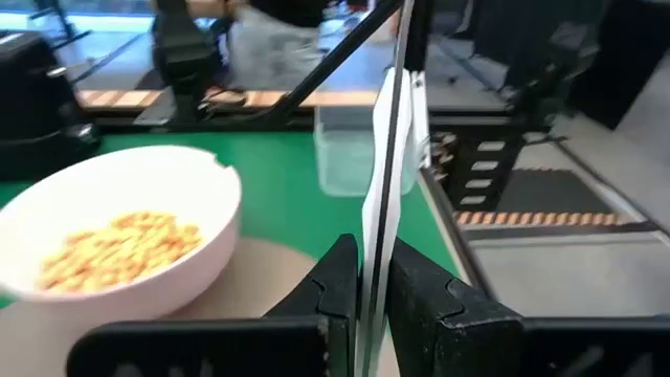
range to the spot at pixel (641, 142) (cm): 252.4
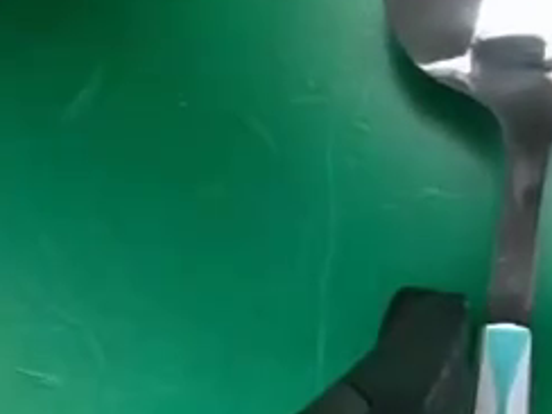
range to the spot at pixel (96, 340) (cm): 12.4
